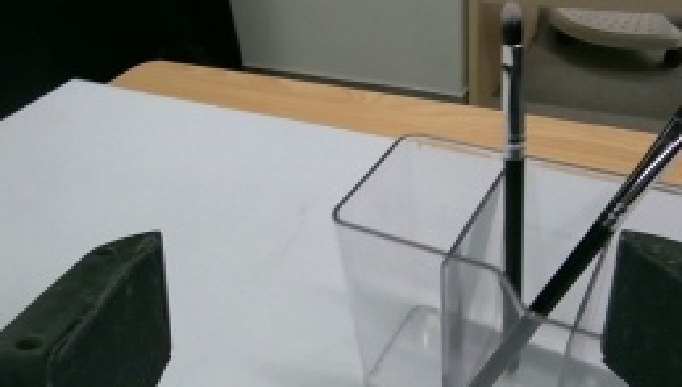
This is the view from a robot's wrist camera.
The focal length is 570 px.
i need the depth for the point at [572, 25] around 175.4 centimetres
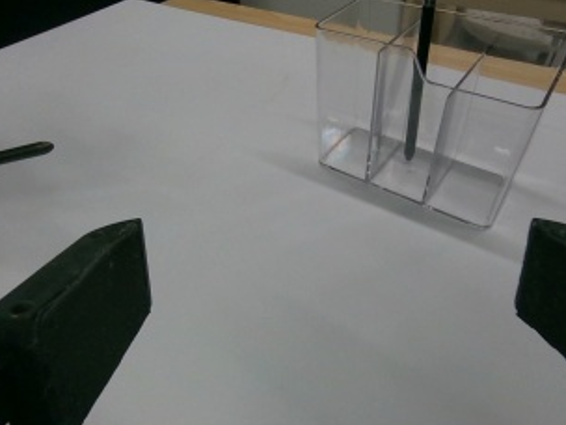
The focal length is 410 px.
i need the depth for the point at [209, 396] around 18.7 centimetres
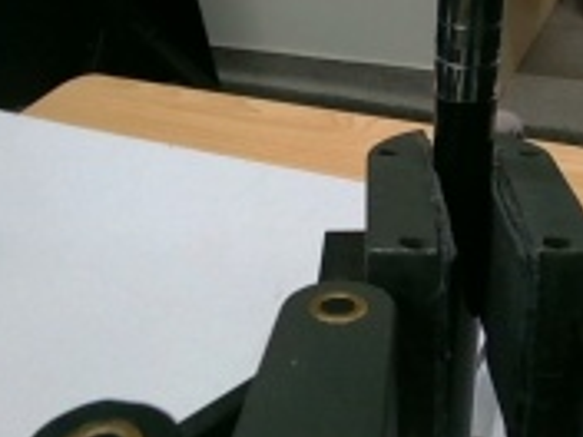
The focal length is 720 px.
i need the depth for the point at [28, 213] around 48.4 centimetres
